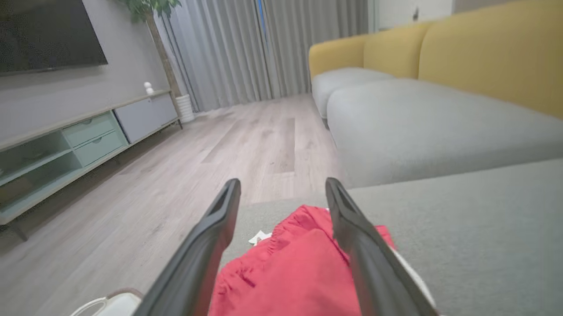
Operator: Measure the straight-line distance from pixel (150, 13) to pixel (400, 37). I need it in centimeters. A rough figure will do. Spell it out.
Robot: two hundred seventy-seven centimetres
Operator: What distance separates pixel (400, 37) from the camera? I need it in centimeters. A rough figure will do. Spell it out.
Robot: one hundred fifty-four centimetres
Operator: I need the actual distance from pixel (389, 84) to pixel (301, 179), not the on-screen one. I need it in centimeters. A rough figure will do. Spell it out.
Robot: seventy-five centimetres
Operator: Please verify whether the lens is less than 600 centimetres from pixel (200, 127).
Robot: yep
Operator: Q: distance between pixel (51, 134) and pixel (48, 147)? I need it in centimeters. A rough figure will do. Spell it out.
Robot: eleven centimetres
